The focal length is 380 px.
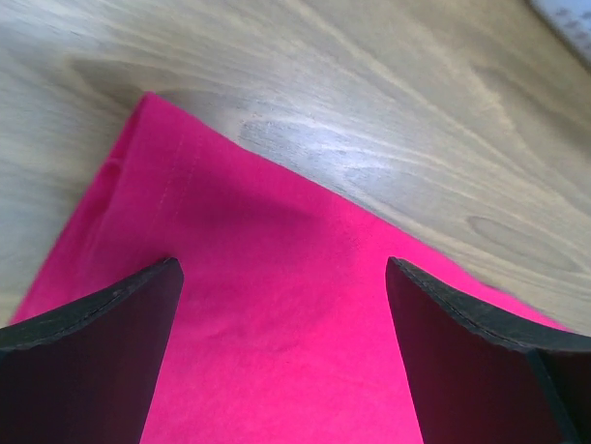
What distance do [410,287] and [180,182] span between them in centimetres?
9.3

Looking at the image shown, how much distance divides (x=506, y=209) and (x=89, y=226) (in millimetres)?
236

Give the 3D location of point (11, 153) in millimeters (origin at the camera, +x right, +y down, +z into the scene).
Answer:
(-99, -24, 130)

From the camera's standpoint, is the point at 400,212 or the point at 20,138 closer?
the point at 20,138

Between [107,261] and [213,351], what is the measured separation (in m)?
0.064

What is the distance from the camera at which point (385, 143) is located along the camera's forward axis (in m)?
0.189

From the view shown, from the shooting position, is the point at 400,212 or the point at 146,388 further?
the point at 400,212

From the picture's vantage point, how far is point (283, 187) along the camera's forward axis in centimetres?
16.6

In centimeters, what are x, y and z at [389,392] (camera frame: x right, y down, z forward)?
(5.9, 10.7, 23.5)

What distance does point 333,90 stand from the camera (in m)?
0.169

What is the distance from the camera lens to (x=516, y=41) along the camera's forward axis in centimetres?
20.0

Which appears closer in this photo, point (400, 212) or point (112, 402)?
point (112, 402)

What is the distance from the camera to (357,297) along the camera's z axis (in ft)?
0.660

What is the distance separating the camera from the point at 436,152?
20.4 cm

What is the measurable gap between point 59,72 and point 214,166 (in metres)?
0.061

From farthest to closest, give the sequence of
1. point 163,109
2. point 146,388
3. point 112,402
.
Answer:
point 163,109
point 146,388
point 112,402

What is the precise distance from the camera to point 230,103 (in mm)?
154

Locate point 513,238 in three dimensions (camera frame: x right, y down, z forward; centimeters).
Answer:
(14.8, 1.1, 25.4)

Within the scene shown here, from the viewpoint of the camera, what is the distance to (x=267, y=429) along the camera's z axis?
202 millimetres

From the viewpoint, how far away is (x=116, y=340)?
0.098m

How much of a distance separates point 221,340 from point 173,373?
0.083 feet

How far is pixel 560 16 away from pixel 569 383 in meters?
0.202

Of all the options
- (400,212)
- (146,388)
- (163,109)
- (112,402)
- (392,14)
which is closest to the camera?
(112,402)
